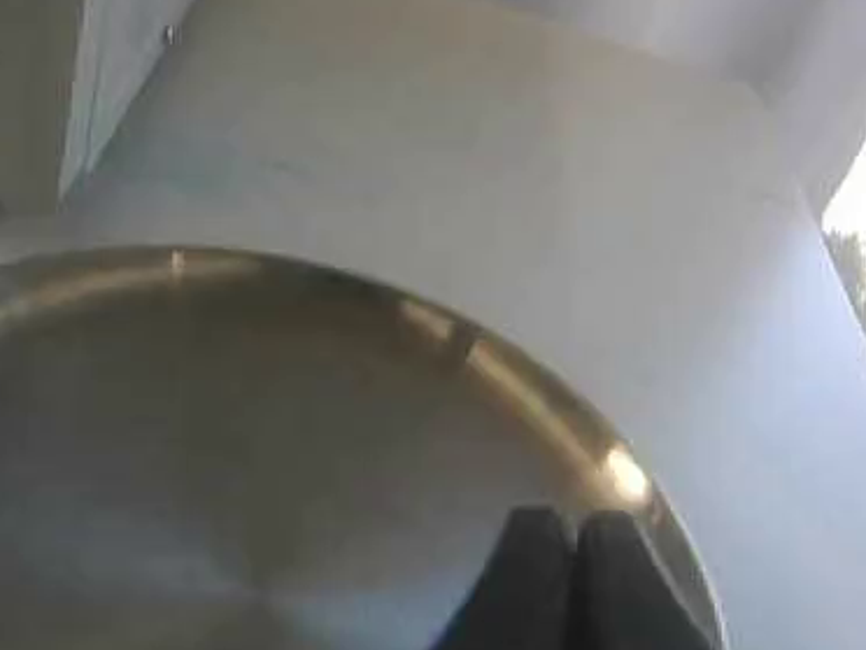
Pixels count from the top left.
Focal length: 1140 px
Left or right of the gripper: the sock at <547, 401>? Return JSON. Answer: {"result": null}
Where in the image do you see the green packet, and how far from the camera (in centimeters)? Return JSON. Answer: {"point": null, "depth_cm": null}
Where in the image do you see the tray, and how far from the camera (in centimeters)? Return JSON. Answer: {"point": [138, 530], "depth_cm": 31}
